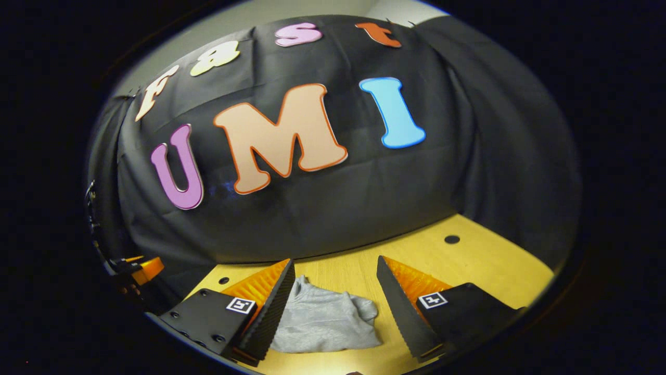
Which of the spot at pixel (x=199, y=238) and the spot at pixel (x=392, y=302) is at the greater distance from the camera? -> the spot at pixel (x=199, y=238)
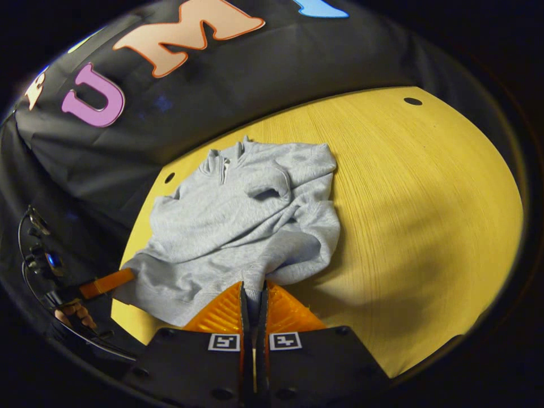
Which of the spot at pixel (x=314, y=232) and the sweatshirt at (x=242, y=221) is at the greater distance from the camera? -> the sweatshirt at (x=242, y=221)
